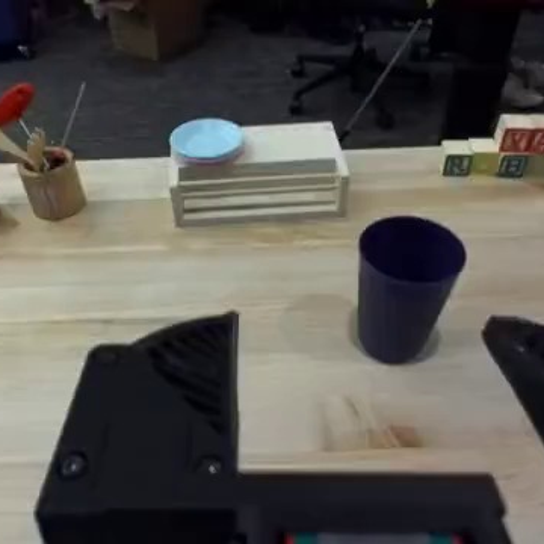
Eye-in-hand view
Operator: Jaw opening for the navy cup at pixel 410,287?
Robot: 6.3 centimeters.
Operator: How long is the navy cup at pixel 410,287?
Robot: 11.6 centimeters.
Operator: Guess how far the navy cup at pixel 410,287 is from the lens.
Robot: 37.2 centimeters.
